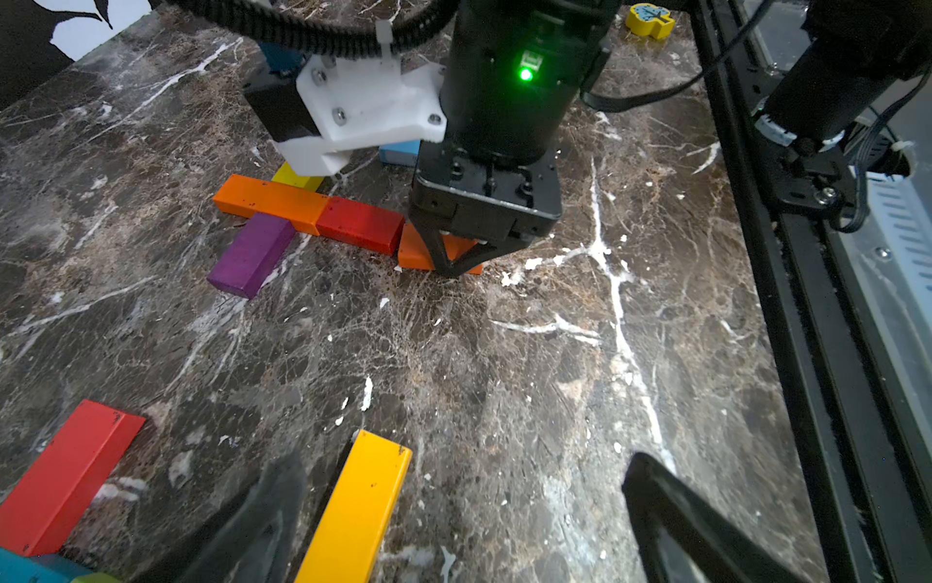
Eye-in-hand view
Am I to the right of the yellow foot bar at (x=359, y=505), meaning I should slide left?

yep

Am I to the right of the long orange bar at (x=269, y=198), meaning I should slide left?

yep

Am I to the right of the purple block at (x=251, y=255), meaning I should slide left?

yep

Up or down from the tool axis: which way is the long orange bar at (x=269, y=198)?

up

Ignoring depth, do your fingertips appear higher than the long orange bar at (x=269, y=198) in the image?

nope

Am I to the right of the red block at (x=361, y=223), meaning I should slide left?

yep

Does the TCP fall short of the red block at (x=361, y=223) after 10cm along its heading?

yep

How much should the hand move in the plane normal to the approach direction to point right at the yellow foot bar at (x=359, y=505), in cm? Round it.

left 5cm; down 7cm

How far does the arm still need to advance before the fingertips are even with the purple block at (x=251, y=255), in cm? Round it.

15cm

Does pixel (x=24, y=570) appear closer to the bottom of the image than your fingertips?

yep

